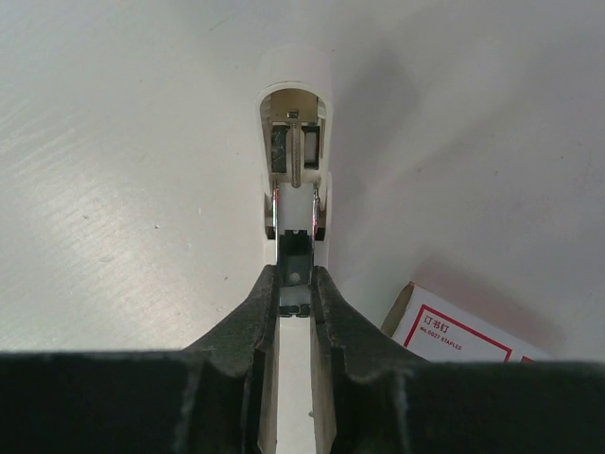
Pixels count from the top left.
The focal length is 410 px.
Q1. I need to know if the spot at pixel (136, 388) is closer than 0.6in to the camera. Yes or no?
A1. No

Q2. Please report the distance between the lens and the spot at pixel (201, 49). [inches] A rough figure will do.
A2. 7in

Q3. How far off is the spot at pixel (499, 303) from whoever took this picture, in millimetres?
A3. 177mm

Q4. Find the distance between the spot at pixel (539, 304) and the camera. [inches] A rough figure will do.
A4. 7in

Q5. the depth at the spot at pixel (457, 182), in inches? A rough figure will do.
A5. 7in

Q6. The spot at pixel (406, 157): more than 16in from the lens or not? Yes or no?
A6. No

